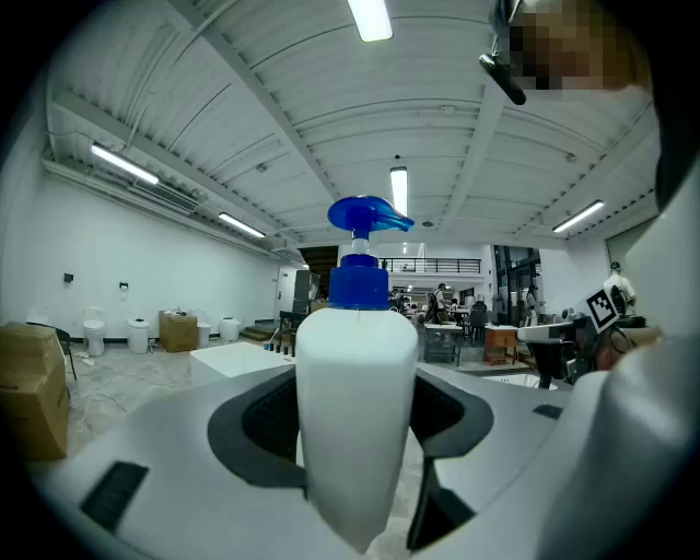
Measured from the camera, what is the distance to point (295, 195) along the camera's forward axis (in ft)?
8.510

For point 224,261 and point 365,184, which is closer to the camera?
point 365,184

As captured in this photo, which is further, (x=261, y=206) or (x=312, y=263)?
(x=312, y=263)

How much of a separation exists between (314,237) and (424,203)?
9.552 feet

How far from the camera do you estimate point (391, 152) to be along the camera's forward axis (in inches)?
64.71

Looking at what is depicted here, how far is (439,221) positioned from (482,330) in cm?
304.6

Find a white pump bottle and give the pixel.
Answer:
(357,411)

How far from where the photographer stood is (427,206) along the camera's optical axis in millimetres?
2671

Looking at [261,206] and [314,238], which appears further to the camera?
[314,238]

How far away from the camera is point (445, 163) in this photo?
5.449 ft

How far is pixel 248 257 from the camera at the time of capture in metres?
4.545

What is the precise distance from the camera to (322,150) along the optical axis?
5.473 feet

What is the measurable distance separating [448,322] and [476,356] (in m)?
1.020

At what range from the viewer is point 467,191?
1.876 metres

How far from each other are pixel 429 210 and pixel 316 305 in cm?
321.6

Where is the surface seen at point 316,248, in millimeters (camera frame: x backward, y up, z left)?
(-4883, 1033, 1089)

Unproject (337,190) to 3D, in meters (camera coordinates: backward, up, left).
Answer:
(-2.466, 1.492, 0.246)

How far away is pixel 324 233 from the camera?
4181 mm

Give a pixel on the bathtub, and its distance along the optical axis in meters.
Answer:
(236,359), 1.280 meters
